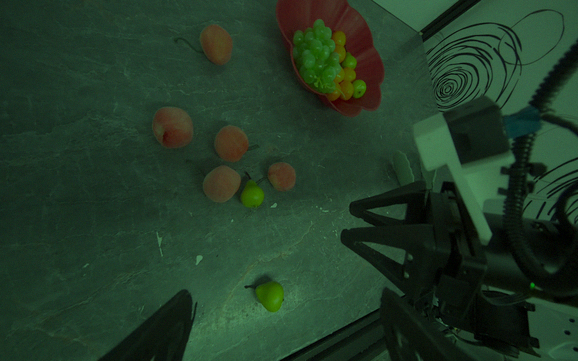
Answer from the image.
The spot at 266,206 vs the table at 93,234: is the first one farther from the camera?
yes
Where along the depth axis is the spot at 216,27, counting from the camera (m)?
around 0.26 m
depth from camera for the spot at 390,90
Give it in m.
around 0.53 m
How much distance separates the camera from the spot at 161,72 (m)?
around 0.25 m
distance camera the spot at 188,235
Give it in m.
around 0.24 m
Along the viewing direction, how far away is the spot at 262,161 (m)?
around 0.30 m
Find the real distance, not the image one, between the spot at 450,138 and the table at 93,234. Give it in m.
around 0.31 m
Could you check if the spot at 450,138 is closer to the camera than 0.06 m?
no
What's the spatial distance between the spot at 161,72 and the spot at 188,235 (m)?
around 0.19 m
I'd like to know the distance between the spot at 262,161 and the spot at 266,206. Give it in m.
around 0.06 m
